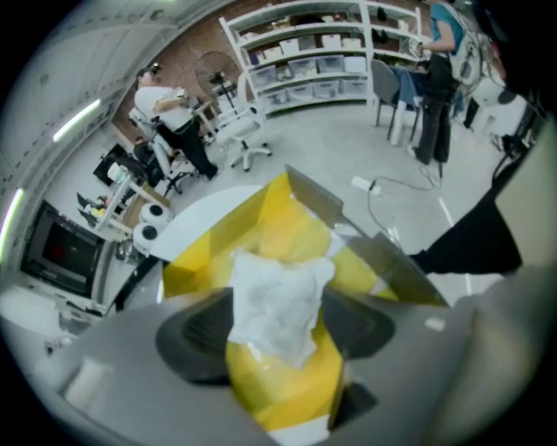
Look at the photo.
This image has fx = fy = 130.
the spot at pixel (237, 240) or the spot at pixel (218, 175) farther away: The spot at pixel (218, 175)
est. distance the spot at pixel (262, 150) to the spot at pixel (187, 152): 0.8 meters
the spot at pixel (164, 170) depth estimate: 1.1 meters
